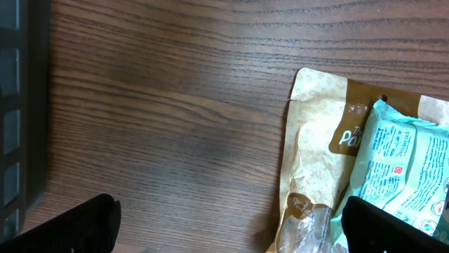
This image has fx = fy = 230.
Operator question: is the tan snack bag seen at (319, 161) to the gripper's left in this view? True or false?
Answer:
false
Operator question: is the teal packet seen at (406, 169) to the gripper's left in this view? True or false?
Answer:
false
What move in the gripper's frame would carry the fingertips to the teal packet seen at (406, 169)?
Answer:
right: 14.0 centimetres, down: 3.3 centimetres, forward: 7.1 centimetres
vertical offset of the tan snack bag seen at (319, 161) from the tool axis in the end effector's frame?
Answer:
down: 3.8 centimetres
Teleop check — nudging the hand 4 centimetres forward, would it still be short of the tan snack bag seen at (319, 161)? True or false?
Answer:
true
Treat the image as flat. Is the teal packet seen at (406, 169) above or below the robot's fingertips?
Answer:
above
